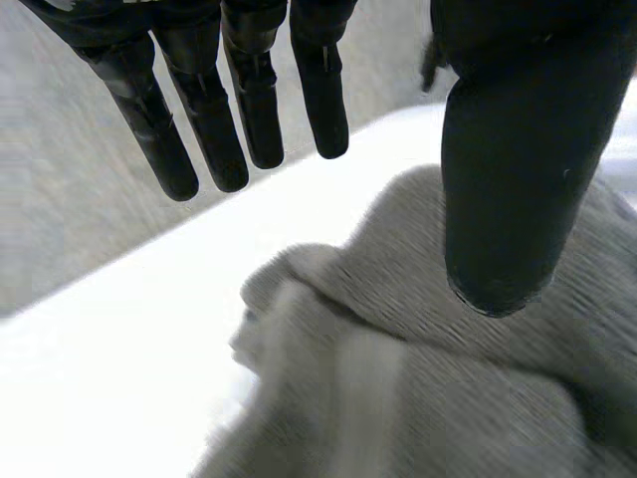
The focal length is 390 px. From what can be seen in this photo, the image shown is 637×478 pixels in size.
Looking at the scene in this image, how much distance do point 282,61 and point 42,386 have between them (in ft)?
2.21

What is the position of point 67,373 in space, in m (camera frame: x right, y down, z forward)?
(-0.242, 0.127, 0.372)

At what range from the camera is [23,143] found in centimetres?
55.7

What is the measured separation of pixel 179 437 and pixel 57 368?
0.22 m

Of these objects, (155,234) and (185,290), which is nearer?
(185,290)

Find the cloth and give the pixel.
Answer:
[418,387]

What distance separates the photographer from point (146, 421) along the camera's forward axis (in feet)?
0.90

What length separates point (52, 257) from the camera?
1.970ft

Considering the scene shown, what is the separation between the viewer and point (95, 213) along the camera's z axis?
24.63 inches

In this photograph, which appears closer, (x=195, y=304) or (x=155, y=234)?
(x=195, y=304)

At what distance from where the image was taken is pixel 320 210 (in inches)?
20.66

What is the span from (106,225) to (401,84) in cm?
75.2

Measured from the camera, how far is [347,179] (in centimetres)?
60.0

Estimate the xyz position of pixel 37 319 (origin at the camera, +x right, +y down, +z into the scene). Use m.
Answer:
(-0.387, 0.106, 0.531)

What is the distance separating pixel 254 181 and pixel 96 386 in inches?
20.23

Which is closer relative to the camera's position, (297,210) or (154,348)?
(154,348)

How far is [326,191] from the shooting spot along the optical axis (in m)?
0.58

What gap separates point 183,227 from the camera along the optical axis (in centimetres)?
68.2
